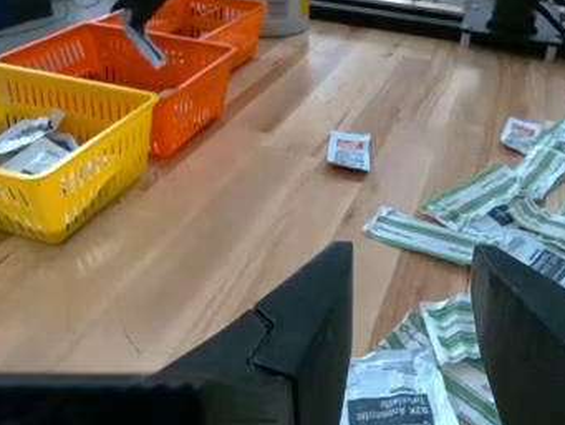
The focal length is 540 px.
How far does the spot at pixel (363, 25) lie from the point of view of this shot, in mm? about 717mm
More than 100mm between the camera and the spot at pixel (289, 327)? nope
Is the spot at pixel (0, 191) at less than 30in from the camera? yep
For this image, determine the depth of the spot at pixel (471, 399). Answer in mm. about 240mm
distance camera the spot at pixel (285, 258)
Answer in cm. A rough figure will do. about 33cm
